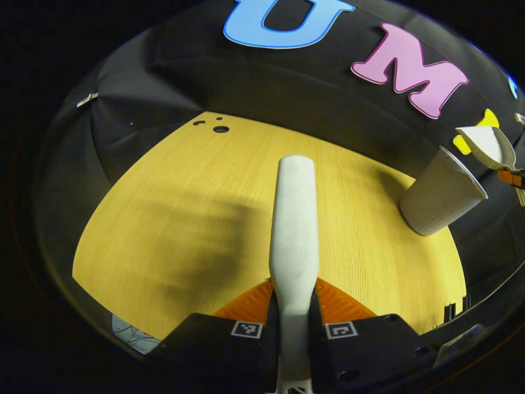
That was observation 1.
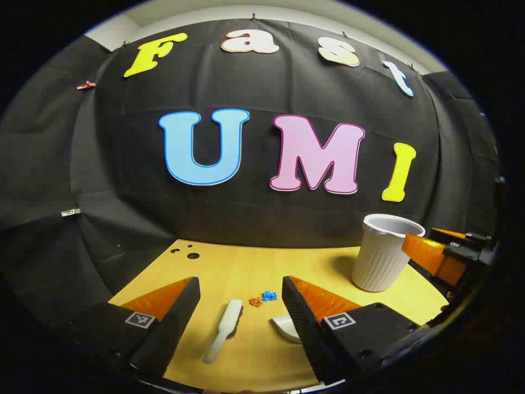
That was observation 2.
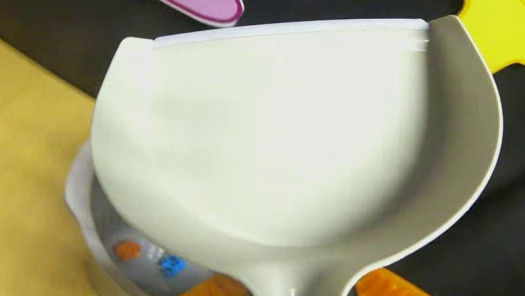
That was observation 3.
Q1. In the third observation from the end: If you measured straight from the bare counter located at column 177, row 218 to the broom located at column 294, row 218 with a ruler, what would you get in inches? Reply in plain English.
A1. Estimated: 9 inches.

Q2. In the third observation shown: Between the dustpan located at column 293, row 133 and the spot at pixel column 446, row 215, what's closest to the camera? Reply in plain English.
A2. The spot at pixel column 446, row 215 is closer.

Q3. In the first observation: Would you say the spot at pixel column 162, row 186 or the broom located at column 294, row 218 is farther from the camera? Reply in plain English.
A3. I think the spot at pixel column 162, row 186.

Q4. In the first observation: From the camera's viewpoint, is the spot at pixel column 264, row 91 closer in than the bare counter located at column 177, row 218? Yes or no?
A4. no

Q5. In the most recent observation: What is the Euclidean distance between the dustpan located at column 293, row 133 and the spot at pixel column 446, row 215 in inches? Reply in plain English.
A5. 3 inches or so.

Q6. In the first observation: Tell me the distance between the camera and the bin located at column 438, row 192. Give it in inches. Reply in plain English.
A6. I'd say 10 inches.

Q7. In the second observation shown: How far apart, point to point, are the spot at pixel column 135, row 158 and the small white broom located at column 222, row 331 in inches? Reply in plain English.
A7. That's roughly 29 inches.

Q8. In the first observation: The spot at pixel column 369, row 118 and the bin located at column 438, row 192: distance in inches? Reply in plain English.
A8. Around 13 inches.

